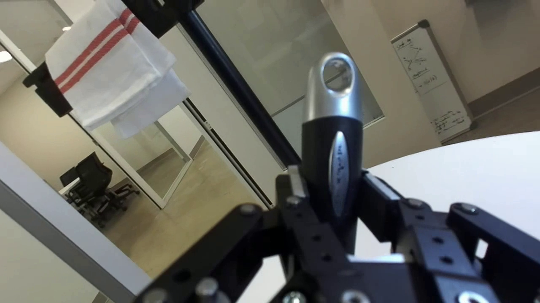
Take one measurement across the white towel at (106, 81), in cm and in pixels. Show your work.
Physical size ≈ 16.5 cm
Edges: (74, 113), (154, 36)
Size in pixels = sqrt((154 - 74)^2 + (113 - 36)^2) = 111 px
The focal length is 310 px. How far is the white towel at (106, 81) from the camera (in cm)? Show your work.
Depth = focal length * physical size / size in pixels = 310 * 16.5 / 111 = 46.1 cm
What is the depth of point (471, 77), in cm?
160.8
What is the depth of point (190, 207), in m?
3.046
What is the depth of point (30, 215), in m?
0.661
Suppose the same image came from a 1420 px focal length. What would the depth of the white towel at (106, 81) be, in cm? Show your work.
Depth = focal length * physical size / size in pixels = 1420 * 16.5 / 111 = 211.1 cm
